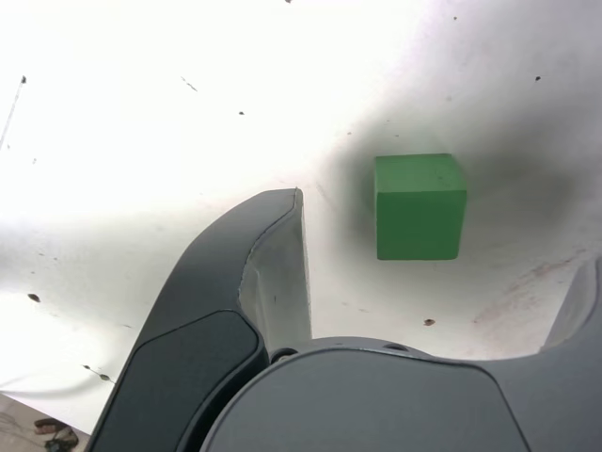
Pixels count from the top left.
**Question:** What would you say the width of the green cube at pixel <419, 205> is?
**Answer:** 1.6 in

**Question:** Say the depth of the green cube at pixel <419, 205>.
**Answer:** 6.6 in

